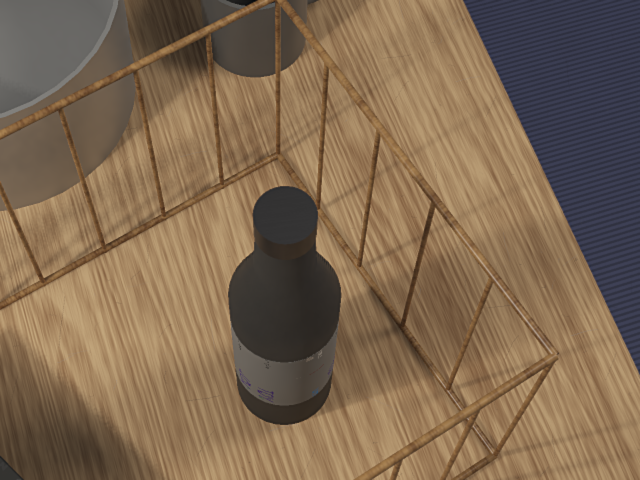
[request] distance from camera to the bottle at column 284, row 312 in m?
[reply] 0.593
[request] I want the one farther from the camera, the spot at column 305, row 235 or the spot at column 262, row 63.
[reply] spot at column 262, row 63
[request] Quick one: depth of the spot at column 302, row 310 in m?
[reply] 0.595
[request] In this photo, does the spot at column 105, row 10 lie less than 0.4 meters from the point the shot was taken from?
[reply] No.
[request] Check whether the distance from the camera to the spot at column 14, row 458 exceeds 1.1 meters.
[reply] No.
